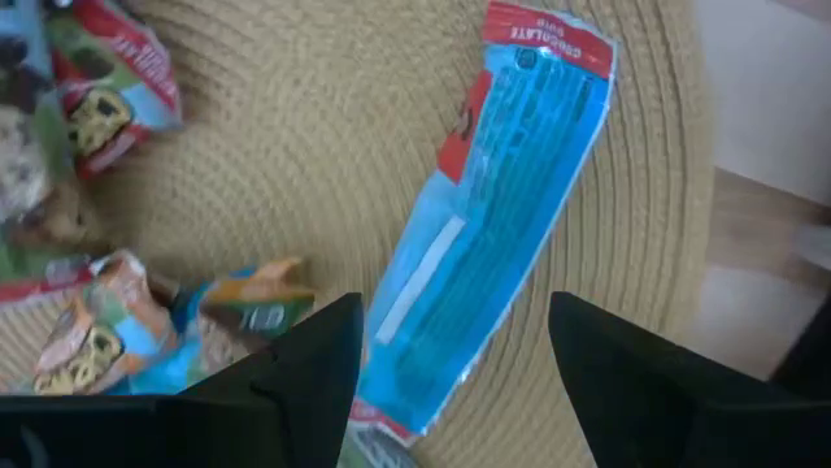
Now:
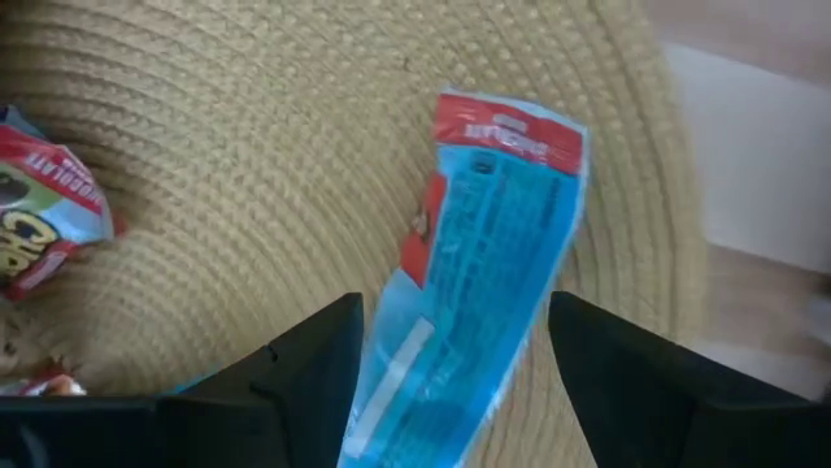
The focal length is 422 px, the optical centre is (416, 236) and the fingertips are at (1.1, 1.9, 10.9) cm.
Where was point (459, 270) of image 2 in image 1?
[495, 160]
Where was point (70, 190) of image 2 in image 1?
[147, 75]
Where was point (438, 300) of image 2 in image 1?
[473, 191]
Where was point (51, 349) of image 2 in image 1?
[108, 236]
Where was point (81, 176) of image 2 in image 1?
[157, 62]
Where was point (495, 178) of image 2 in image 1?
[535, 72]
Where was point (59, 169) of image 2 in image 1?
[139, 53]
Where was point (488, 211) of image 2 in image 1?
[527, 102]
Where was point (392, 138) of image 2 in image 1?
[440, 51]
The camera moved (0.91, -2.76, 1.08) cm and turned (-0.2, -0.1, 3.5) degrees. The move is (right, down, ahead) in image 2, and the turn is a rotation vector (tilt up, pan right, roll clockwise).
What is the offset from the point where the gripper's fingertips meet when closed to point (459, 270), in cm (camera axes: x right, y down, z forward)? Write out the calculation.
Same point in image 1: (495, 160)
Lens distortion: small
With the camera's turn undone = (495, 160) rotated by (0.2, 0.1, -3.5) degrees = (491, 154)
Shift in y = 154 − 270 = -116 px
Pixels from centre = 154 − 236 = -82 px
Depth = (focal length × move down − pixels from centre × move ahead) / shift = (422 × (-2.76) − (-82) × 1.08) / (-116) = (-1164.72 − (-88.56)) / (-116) = -1076.16 / (-116) = 9.3 cm
Right of the camera = (x − centre x) × depth / focal length = (459 − 416) × 9.3 / 422 = 0.9 cm
Down from the camera = (y − centre y) × depth / focal length = (270 − 236) × 9.3 / 422 = 0.7 cm
From the fingertips = (right, down, depth) − fingertips = (0.9, 0.7, 9.3) − (1.1, 1.9, 10.9) = (-0.2, -1.2, -1.6) cm
Is that point where the fingertips would close? maybe
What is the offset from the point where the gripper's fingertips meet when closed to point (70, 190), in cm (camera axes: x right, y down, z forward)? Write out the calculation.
Same point in image 1: (147, 75)
Lens distortion: small
With the camera's turn undone = (147, 75) rotated by (0.2, 0.1, -3.5) degrees = (138, 90)
Shift in y = 90 − 190 = -100 px
Pixels from centre = 90 − 236 = -146 px
Depth = (focal length × move down − pixels from centre × move ahead) / shift = (422 × (-2.76) − (-146) × 1.08) / (-100) = (-1164.72 − (-157.68)) / (-100) = -1007.04 / (-100) = 10.1 cm
Right of the camera = (x − centre x) × depth / focal length = (70 − 416) × 10.1 / 422 = -8.3 cm
Down from the camera = (y − centre y) × depth / focal length = (190 − 236) × 10.1 / 422 = -1.1 cm
From the fingertips = (right, down, depth) − fingertips = (-8.3, -1.1, 10.1) − (1.1, 1.9, 10.9) = (-9.4, -3.0, -0.8) cm
Is that point where the fingertips would close? no
